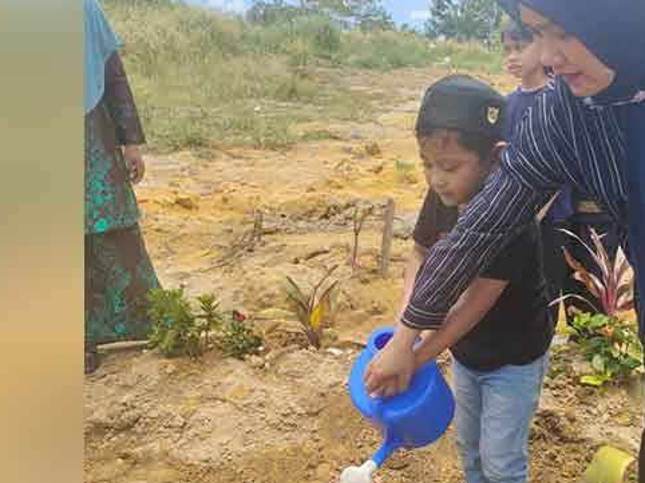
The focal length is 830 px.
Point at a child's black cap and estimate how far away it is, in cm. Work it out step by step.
Location: (463, 107)
Endpoints: (420, 101), (503, 114)
Size in pixels = sqrt((503 - 420)**2 + (114 - 101)**2) = 84 px
Real size ~ 16.4 cm
Distance = focal length * real size / size in pixels = 830 * 16.4 / 84 = 162.0 cm
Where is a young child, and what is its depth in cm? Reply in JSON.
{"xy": [482, 312], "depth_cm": 168.8}
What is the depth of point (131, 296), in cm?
199.8
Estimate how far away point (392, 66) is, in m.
1.64
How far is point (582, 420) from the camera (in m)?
1.83
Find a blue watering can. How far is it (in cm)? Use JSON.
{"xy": [398, 412], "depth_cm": 162.5}
